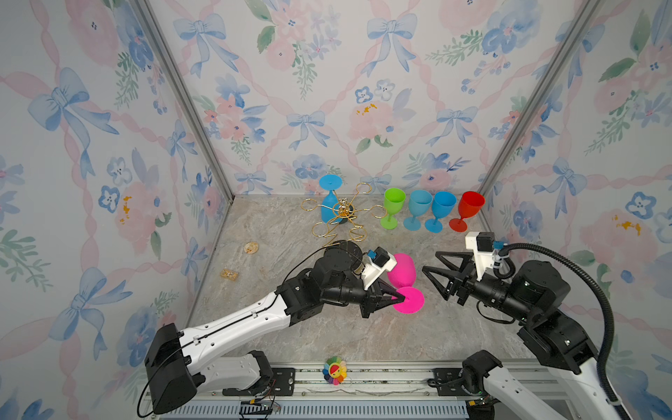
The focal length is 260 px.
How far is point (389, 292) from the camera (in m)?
0.59
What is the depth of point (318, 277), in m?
0.51
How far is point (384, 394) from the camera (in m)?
0.74
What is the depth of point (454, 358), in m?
0.81
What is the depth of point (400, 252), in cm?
105.2
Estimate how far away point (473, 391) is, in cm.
68.3
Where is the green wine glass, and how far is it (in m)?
(394, 199), 1.006 m
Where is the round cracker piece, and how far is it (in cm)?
(250, 247), 104.5 cm
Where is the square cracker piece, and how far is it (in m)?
(232, 275), 0.959 m
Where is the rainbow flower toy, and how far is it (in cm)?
(334, 370), 77.0 cm
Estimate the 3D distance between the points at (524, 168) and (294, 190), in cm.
94.6
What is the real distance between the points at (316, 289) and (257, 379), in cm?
29.8
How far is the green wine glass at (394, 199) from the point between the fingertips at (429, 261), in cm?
44.9
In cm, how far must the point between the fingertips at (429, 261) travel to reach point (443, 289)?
7.3
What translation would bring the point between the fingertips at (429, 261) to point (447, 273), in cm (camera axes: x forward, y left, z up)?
-7.3, -1.1, -1.3
